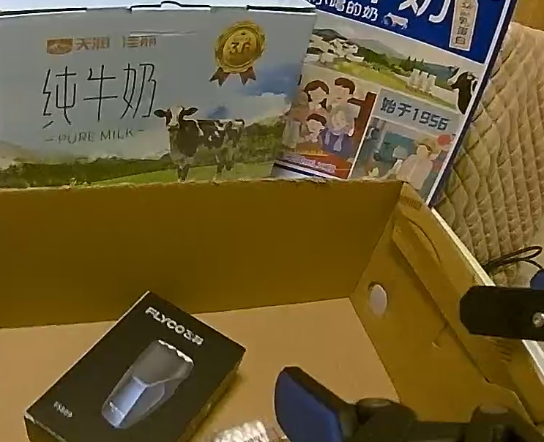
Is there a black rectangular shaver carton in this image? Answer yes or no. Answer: Yes.
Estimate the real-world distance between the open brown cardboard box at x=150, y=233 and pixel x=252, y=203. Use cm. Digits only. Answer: 7.4
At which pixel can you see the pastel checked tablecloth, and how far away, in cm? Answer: No pastel checked tablecloth in this image.
